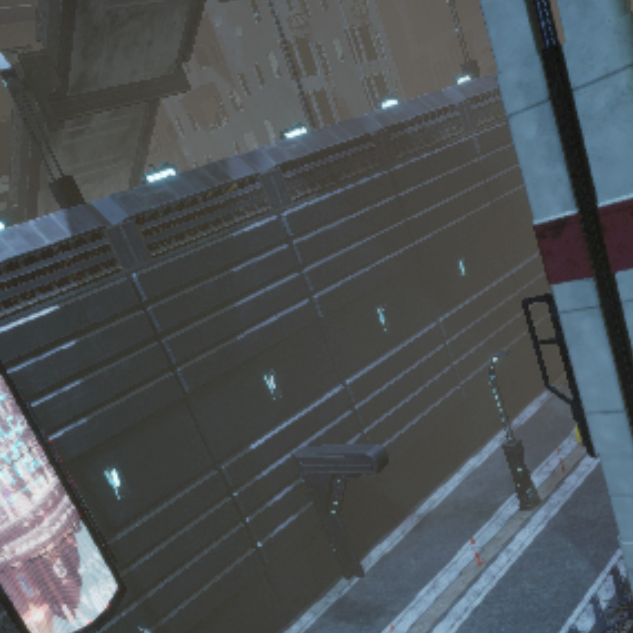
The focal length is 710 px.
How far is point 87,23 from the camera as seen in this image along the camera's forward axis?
73.5 ft

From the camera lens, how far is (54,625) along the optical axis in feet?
55.0

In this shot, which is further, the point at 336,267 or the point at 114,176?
the point at 114,176

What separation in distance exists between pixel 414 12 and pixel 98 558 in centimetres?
6265

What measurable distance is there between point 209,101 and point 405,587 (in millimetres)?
39969

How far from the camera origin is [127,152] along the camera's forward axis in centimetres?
2917

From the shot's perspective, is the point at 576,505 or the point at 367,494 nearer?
the point at 576,505

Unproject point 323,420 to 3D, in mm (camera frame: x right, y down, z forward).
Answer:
(229, 3659, 23954)

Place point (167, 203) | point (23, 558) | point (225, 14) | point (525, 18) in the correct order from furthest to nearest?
point (225, 14) > point (167, 203) > point (23, 558) > point (525, 18)

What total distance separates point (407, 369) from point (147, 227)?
11.2 meters

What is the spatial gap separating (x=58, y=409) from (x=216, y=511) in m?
5.52

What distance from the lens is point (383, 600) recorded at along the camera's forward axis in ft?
69.5

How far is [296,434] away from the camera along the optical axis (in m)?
23.1

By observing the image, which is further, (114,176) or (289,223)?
(114,176)

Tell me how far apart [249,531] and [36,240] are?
10.2 metres

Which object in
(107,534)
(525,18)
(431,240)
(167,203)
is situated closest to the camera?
(525,18)

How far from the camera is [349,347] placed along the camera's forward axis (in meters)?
25.6

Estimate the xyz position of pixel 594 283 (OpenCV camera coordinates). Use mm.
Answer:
(4732, -470, 12400)

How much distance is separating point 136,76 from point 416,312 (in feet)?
41.5

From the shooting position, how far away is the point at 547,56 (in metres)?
11.7

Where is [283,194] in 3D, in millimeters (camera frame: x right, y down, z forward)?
(-1087, -3772, 24925)

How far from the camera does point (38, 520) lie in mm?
17295

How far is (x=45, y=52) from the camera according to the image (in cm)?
2356
